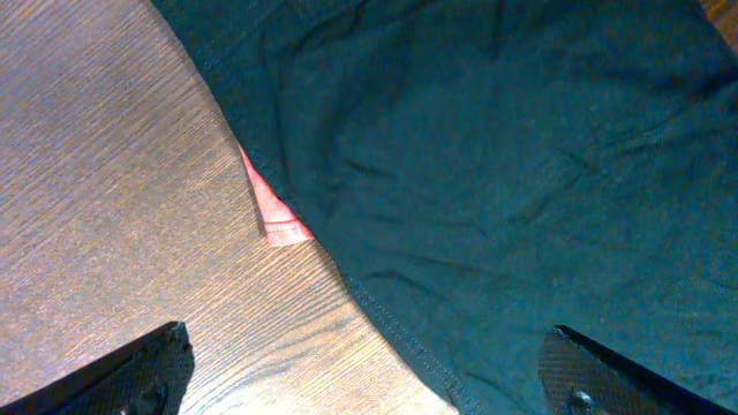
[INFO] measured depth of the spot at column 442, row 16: 221 millimeters
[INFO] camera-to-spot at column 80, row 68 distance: 236 millimeters
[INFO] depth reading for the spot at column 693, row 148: 238 millimeters
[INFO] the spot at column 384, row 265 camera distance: 247 millimeters
